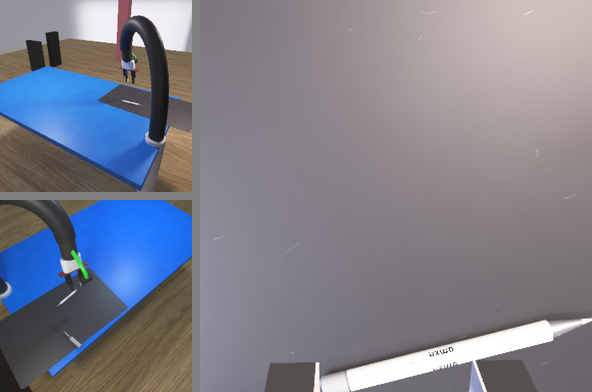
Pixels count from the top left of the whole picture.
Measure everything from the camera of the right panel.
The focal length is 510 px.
Tell me the gap between the fingertips and the pen. Use cm.
Roughly 12.3 cm.

